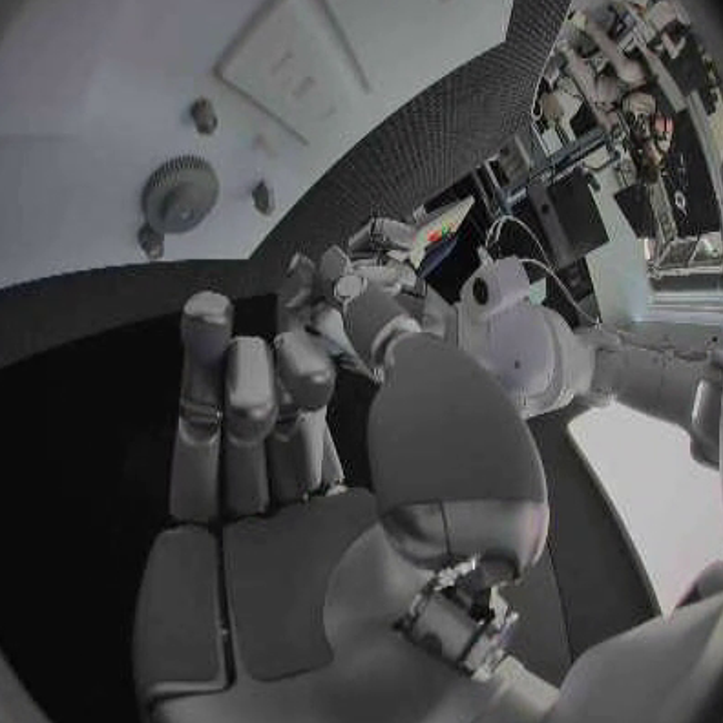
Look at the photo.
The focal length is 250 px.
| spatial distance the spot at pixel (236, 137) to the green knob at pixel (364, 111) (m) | no green knob in this image |
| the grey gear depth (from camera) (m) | 0.128 |
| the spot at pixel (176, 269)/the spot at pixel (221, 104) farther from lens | spot at pixel (176, 269) |
